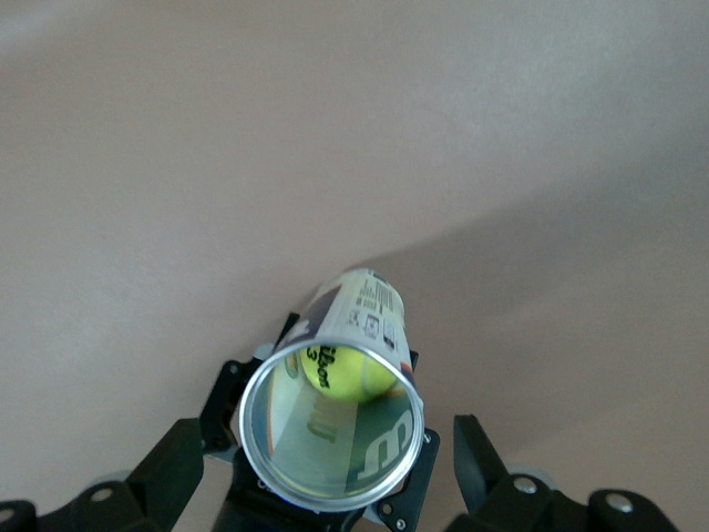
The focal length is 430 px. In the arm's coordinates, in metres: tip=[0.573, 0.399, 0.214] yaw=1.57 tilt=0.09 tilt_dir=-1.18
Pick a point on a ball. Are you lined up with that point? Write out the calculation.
Ball: at (349, 371)
Going straight down, the gripper lands at: (348, 351)
Offset right in the picture ≈ 0.000 m
Offset up in the picture ≈ -0.013 m
Picture right, in the arm's axes = (cos(yaw), sin(yaw)) = (cos(1.57), sin(1.57)) = (0.001, 1.000)
Picture up, in the arm's axes = (-sin(yaw), cos(yaw)) = (-1.000, 0.001)
Move = offset right × picture right + offset up × picture up = 0.000 × (0.001, 1.000) + (-0.013) × (-1.000, 0.001) = (0.013, 0.000) m
Goal = tip + move = (0.573, 0.399) + (0.013, 0.000) = (0.586, 0.399) m
Distance to move = √(0.013² + 0.000²) = 0.013 m
Lined up (within 0.02 m)? 0.013 < 0.02, so yes
